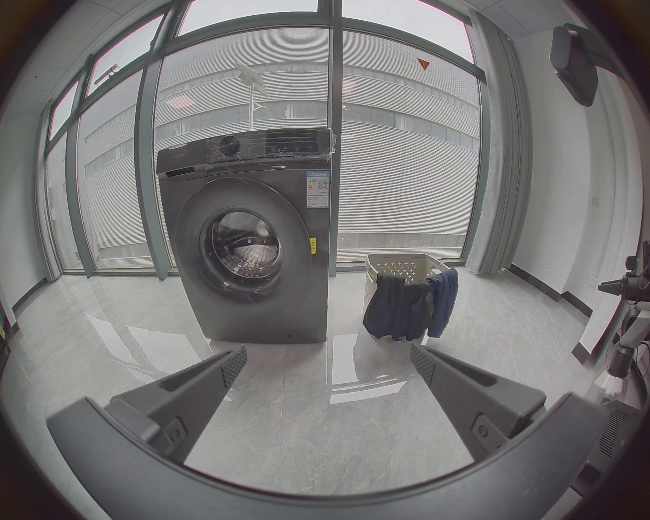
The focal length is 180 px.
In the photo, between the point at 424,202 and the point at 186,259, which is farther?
the point at 424,202

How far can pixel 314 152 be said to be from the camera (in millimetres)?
439

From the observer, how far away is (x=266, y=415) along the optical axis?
452mm

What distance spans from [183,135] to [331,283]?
158.6 cm

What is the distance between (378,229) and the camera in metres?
1.401

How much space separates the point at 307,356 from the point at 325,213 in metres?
0.589

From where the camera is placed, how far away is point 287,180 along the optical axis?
0.473 meters

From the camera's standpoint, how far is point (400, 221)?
4.578 ft

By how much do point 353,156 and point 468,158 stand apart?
1.148 m

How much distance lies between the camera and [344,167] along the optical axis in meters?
1.180

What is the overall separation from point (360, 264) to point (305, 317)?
2.900 ft

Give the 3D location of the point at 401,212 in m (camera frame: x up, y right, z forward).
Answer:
(0.397, 0.639, 1.362)

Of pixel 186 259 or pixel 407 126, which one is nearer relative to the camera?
pixel 186 259

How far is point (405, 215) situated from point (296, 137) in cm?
121.9

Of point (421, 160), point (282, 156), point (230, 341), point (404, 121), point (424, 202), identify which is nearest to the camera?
point (282, 156)

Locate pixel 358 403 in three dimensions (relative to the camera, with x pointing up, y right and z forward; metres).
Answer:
(-0.501, 0.120, 0.505)

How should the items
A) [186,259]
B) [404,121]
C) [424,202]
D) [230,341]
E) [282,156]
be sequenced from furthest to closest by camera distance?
[424,202] → [404,121] → [230,341] → [186,259] → [282,156]

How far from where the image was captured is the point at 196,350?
65.4cm

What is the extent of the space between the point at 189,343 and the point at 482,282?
2.154m

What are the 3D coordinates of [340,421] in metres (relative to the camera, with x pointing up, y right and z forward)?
(-0.526, 0.054, 0.445)

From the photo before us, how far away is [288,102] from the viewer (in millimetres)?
920

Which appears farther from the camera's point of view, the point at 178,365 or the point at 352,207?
the point at 352,207

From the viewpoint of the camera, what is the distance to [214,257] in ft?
1.871
